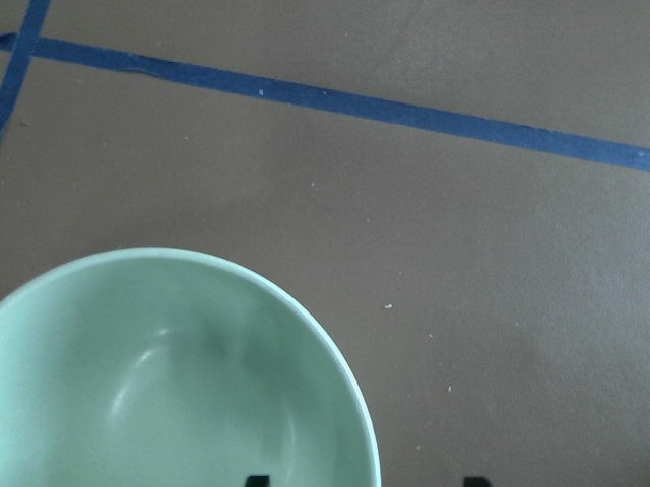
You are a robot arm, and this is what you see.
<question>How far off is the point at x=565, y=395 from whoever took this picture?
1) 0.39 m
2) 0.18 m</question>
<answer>2)</answer>
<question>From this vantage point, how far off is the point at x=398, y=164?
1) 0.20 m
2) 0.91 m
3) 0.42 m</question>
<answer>1)</answer>
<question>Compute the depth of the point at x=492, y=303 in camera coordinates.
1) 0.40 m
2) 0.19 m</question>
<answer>2)</answer>
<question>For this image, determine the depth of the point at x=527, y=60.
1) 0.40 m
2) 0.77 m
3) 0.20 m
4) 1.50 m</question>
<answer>3)</answer>
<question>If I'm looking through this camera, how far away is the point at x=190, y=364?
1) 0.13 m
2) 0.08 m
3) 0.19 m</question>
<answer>3)</answer>
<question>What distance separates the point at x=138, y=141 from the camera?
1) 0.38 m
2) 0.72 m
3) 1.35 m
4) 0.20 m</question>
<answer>4)</answer>
